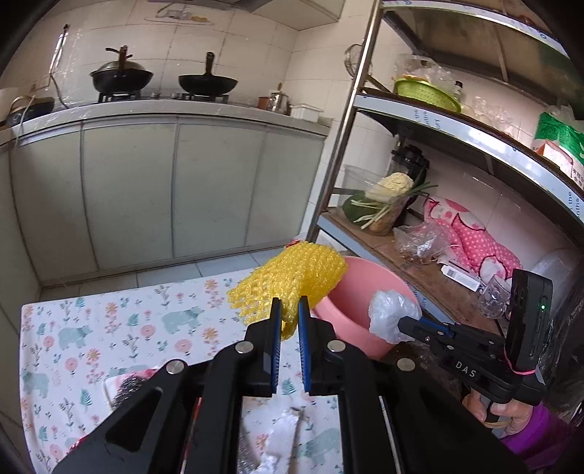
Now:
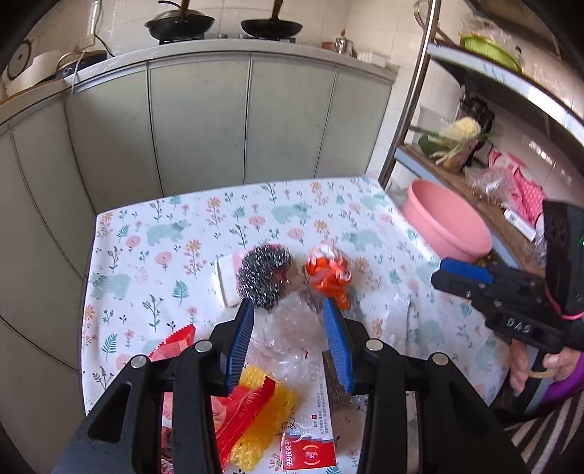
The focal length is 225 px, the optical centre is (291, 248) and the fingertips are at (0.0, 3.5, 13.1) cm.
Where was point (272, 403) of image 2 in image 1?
out of view
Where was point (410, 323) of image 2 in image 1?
[301, 437]
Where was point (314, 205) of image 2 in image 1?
[207, 308]
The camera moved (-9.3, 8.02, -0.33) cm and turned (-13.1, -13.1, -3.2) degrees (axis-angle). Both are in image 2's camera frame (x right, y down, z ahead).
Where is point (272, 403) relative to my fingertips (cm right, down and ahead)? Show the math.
Match in image 1: out of view, so can't triangulate
Depth by eye ≈ 13.3 cm
Right of the camera ≈ -1.4 cm
Down from the camera ≈ 11.1 cm
From the fingertips = (right, down, depth) − fingertips = (-1.4, 11.1, 13.3) − (0.0, 3.5, 13.1) = (-1.4, 7.6, 0.2) cm
Would closing now pinch that exact spot? no
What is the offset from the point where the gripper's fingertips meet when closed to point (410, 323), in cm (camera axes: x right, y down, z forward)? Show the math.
Match in image 1: (301, 437)
Lens distortion: too large to triangulate
Depth by eye ≈ 23.1 cm
Right of the camera ≈ 14.3 cm
Down from the camera ≈ 9.0 cm
From the fingertips = (right, down, depth) − fingertips = (14.3, 9.0, 23.1) − (0.0, 3.5, 13.1) = (14.3, 5.5, 10.0) cm
Would closing now pinch that exact spot? no
